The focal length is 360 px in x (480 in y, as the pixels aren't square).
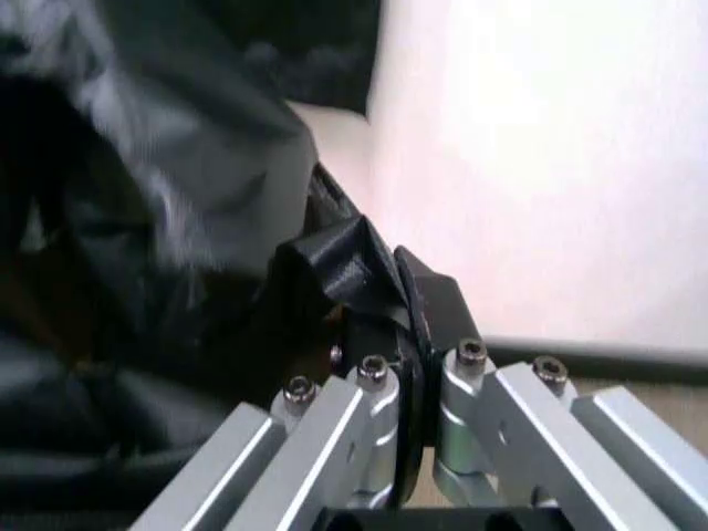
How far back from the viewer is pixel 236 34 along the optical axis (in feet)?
1.082

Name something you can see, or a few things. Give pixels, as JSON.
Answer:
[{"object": "garbage bag", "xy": [144, 222]}]
